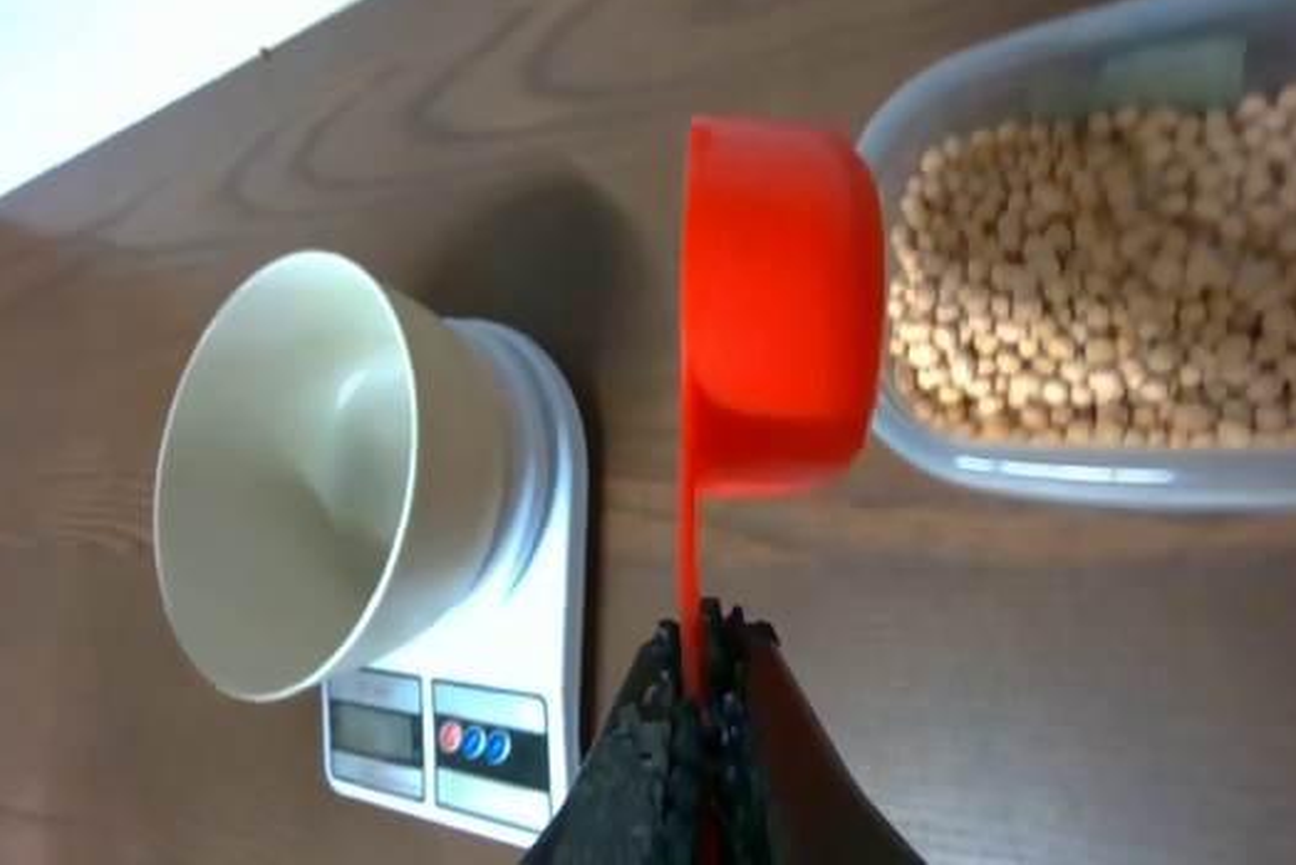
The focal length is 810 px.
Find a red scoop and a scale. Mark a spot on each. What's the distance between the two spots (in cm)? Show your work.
Red scoop: at (781, 236), depth ≈ 10.6 cm
Scale: at (452, 724), depth ≈ 34.3 cm
Difference across the image ≈ 19.3 cm
Depth difference = 34.3 - 10.6 = 23.7 cm
Straight-line distance = √(difference across the image² + depth difference²) = √(19.3² + 23.7²) = 30.6 cm
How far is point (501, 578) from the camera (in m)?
0.32
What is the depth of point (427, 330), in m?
0.29
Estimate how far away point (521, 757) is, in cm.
32.2
